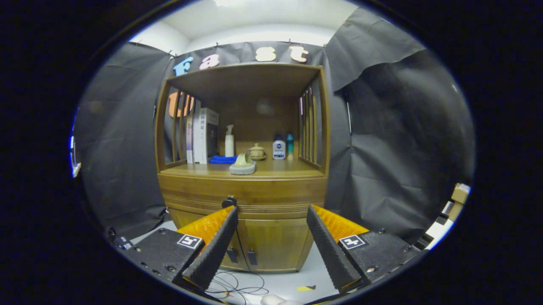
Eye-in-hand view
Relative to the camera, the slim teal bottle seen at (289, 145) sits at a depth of 674 mm.
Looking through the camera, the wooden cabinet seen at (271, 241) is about 365 mm away.
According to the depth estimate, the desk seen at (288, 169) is 440 mm from the camera.
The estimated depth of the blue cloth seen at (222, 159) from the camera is 542 mm.
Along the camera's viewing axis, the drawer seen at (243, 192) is 343 mm out.
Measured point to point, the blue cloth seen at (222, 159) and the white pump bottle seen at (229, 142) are 132 mm apart.
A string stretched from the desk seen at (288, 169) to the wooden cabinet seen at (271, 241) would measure 293 mm.
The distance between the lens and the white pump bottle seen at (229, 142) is 634 mm.
